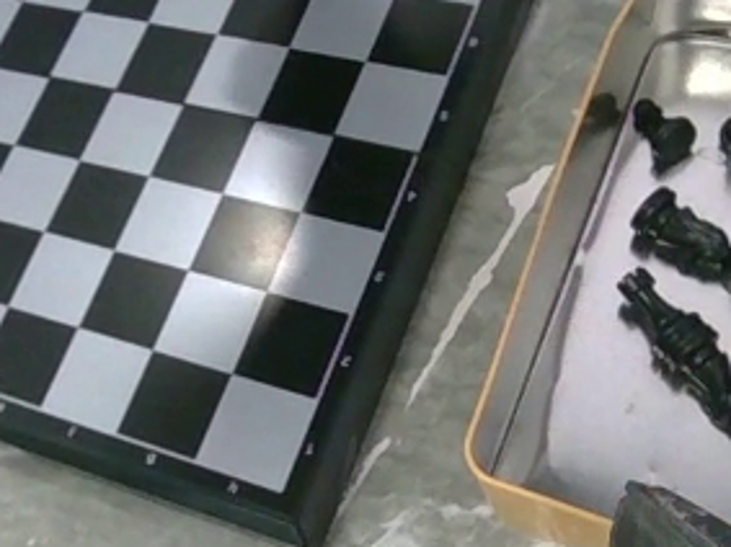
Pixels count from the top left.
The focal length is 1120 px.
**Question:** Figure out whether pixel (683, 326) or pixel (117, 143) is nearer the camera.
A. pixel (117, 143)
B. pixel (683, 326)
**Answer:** B. pixel (683, 326)

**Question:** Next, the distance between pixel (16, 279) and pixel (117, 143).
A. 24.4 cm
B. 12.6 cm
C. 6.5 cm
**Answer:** C. 6.5 cm

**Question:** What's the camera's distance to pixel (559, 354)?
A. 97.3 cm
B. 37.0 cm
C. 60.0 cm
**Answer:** B. 37.0 cm

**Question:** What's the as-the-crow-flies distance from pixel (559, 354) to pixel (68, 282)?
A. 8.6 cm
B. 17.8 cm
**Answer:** B. 17.8 cm

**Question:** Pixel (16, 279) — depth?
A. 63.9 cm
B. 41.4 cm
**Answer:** B. 41.4 cm

